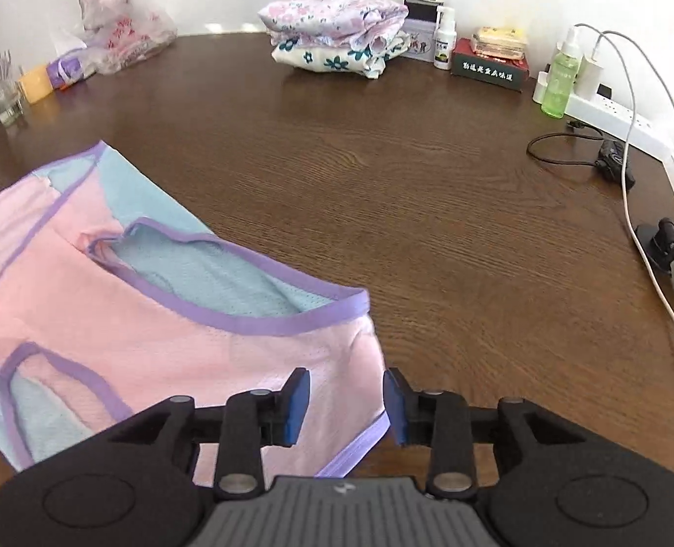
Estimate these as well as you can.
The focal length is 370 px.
Guess how far the point at x=363, y=448 is from the lens. Answer in cm. Number only. Answer: 16.7
The point at x=349, y=227 — depth? Answer in cm. Number only. Answer: 26.3
which of the point at x=415, y=372 and the point at x=157, y=129 does the camera see from farther away Answer: point at x=157, y=129
